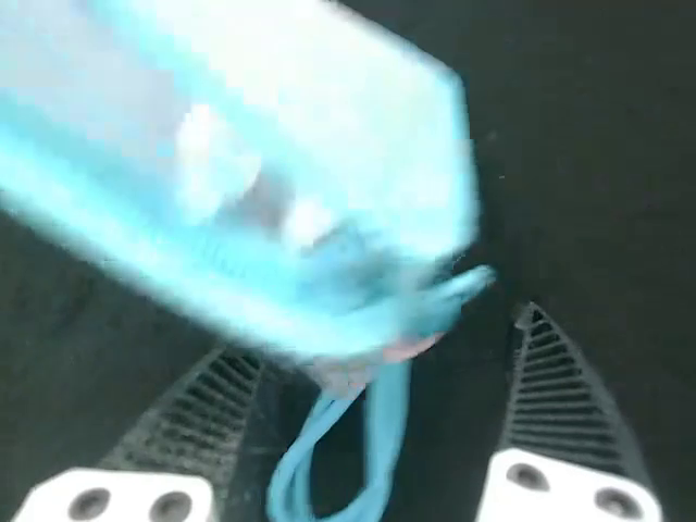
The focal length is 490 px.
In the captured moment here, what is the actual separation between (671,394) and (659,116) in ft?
0.437

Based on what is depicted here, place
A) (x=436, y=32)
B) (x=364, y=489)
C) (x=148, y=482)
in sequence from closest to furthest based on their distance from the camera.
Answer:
(x=148, y=482) < (x=364, y=489) < (x=436, y=32)

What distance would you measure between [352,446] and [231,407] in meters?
0.093

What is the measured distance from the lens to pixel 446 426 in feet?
0.603

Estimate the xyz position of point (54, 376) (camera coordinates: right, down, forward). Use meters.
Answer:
(-0.112, 0.043, 0.182)

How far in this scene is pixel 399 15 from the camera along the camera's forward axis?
245 mm

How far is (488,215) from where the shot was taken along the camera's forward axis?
0.216 meters

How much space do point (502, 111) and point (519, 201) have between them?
0.047 meters

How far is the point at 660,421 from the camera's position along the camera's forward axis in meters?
0.193

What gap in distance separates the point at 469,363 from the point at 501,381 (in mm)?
14

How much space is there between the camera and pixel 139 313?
0.191m

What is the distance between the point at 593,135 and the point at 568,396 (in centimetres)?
17.4

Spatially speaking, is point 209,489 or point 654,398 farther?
point 654,398

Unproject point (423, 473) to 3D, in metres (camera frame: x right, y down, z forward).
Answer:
(0.025, 0.077, 0.178)

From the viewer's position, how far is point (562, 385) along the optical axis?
0.342 ft

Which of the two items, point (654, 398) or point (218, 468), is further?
point (654, 398)

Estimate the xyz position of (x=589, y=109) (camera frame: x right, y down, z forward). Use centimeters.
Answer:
(11.4, -7.4, 23.9)

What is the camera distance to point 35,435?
17.6 centimetres

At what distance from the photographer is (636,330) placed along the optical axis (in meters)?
0.205

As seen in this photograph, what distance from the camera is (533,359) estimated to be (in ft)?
0.373

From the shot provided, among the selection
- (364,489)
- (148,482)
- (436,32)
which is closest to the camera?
(148,482)

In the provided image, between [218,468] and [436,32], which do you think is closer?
[218,468]
